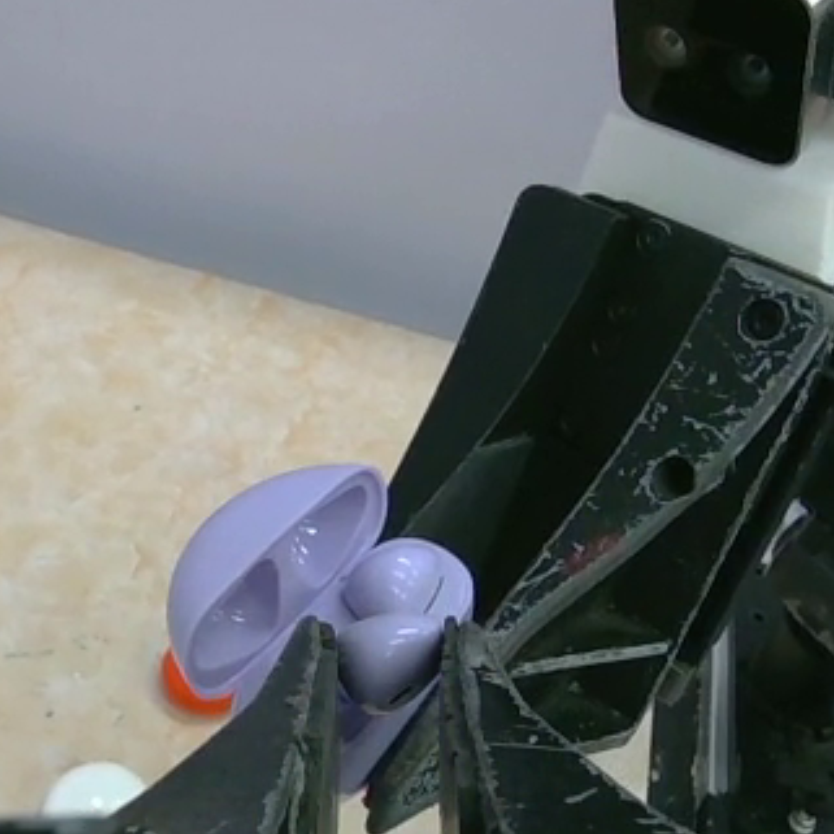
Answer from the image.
Prompt: To get my fingers lined up with the lilac charging case at [263, 567], which way and how far do I move sideways in millimeters?
Response: left: 20 mm

Prompt: Tell me the along-axis distance from the gripper's tips to the lilac charging case at [263, 567]. Measure in millimeters.
Response: roughly 12 mm

Prompt: Determine how far the end effector tips are from the earbud at [385, 653]. Measure in millimeters.
Response: roughly 2 mm

